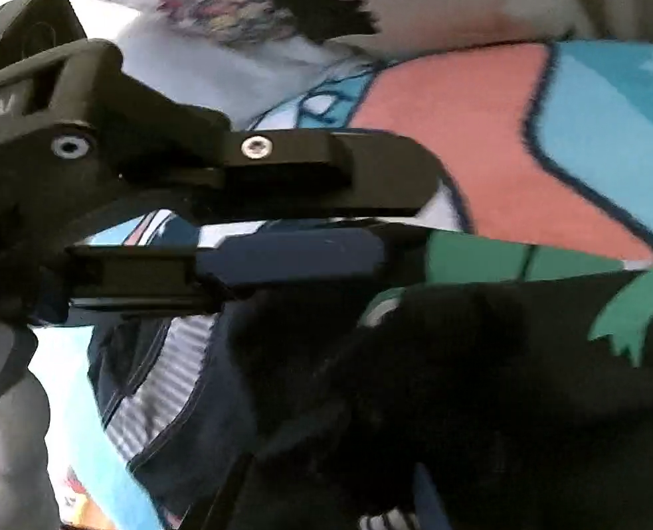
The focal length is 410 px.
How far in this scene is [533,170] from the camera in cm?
18.8

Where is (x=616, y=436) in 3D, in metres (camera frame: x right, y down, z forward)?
(0.091, 0.048, 0.095)

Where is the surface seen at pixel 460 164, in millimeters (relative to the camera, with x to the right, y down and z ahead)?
(74, -59, 217)

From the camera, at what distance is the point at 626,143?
0.541 ft

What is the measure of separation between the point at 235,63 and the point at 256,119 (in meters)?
0.07

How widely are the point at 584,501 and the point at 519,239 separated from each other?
0.12 metres

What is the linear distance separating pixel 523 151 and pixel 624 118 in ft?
0.22

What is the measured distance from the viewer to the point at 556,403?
0.11 meters

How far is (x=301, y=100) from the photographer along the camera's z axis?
366 mm

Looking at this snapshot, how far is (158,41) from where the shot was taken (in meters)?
0.34

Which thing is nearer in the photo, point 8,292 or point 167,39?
point 8,292

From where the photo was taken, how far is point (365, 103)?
30.2 cm

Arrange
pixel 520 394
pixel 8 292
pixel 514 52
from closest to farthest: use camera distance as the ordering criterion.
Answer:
1. pixel 8 292
2. pixel 520 394
3. pixel 514 52

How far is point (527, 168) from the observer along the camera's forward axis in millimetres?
191

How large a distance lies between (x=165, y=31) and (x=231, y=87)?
9.6 centimetres

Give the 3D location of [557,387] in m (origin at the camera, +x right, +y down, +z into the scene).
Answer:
(0.074, 0.036, 0.111)

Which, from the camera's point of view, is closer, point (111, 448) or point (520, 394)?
point (520, 394)

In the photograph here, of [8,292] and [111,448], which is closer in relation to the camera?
[8,292]

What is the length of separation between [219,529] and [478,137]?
228mm

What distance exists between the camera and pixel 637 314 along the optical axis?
0.11 meters

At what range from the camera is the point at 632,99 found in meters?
0.17

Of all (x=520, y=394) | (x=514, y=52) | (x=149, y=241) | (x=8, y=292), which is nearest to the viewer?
(x=8, y=292)

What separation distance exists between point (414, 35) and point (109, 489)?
1.350ft
